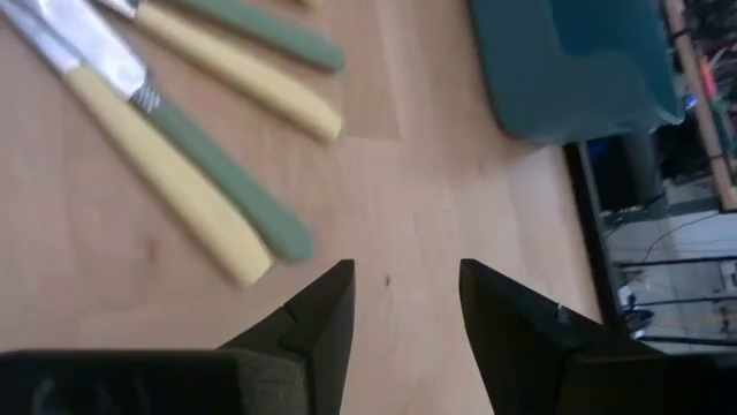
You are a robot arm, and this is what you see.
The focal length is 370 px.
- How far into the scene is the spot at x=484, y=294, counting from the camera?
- It's about 8.6 centimetres away.
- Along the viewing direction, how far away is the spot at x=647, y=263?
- Approximately 254.7 centimetres.
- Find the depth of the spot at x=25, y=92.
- About 13.3 centimetres from the camera.
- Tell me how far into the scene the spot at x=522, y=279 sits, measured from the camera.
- I'd say 34.8 centimetres.
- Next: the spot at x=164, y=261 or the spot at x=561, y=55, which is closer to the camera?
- The spot at x=164, y=261, I think.
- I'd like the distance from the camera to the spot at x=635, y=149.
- I'd say 211.4 centimetres.
